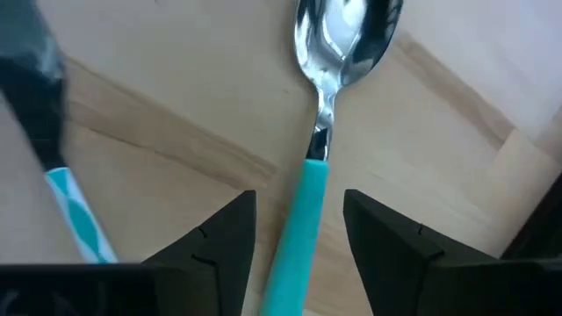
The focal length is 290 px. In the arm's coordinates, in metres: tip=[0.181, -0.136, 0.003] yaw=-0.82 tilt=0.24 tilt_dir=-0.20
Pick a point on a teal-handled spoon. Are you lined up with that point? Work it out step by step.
Teal-handled spoon: at (309, 197)
Where the gripper would land: (302, 199)
Error right in the image ~ 0.003 m
Error up in the image ~ 0.000 m
Image right, in the arm's axes = (cos(yaw), sin(yaw)) = (cos(-0.82), sin(-0.82)) = (0.682, -0.731)
Image up, in the arm's axes = (-sin(yaw), cos(yaw)) = (0.731, 0.682)
Move = error right * image right + error up * image up = 0.003 * (0.682, -0.731) + 0.000 * (0.731, 0.682) = (0.002, -0.002) m
Goal = tip + move = (0.181, -0.136) + (0.002, -0.002) = (0.183, -0.138) m
Distance to move = sqrt(0.002**2 + (-0.002)**2) = 0.003 m
Lined up (within 0.02 m)? 0.003 < 0.02, so yes
